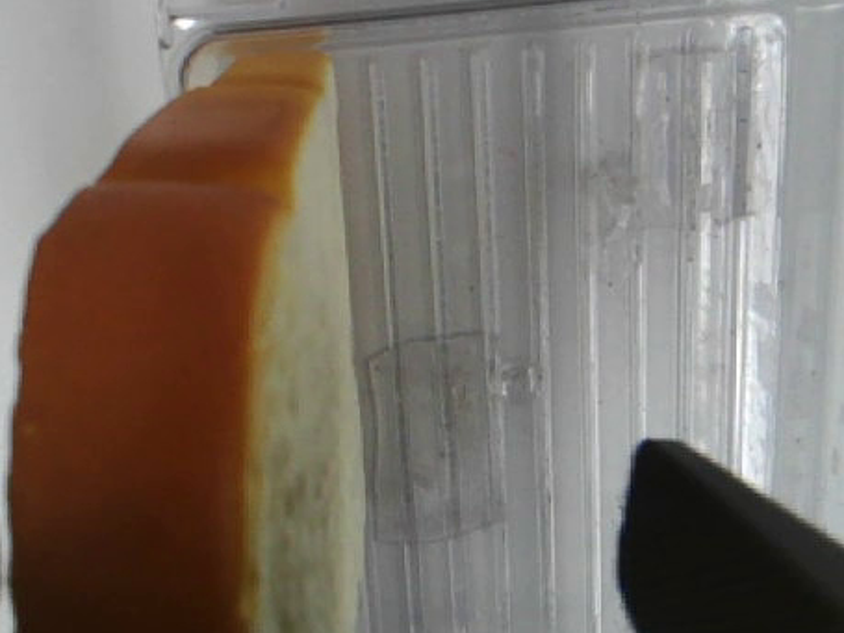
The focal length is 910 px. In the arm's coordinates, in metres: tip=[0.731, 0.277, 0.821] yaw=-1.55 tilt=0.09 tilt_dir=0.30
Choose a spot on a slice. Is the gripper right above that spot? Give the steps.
Slice: pixel (188, 477)
Where the gripper would land: (308, 298)
Offset right in the image ~ -0.010 m
Offset up in the image ~ 0.026 m (measured parallel to the ground, though from here the point appears below the landing spot)
Image right, in the arm's axes = (cos(yaw), sin(yaw)) = (cos(-1.55), sin(-1.55)) = (0.021, -1.000)
Image up, in the arm's axes = (-sin(yaw), cos(yaw)) = (1.000, 0.021)
Move = offset right * image right + offset up * image up = -0.010 * (0.021, -1.000) + 0.026 * (1.000, 0.021) = (0.026, 0.011) m
Goal = tip + move = (0.731, 0.277) + (0.026, 0.011) = (0.757, 0.288) m
Distance to move = sqrt(0.026**2 + 0.011**2) = 0.028 m
Lined up (within 0.02 m)? 0.028 >= 0.02, so no
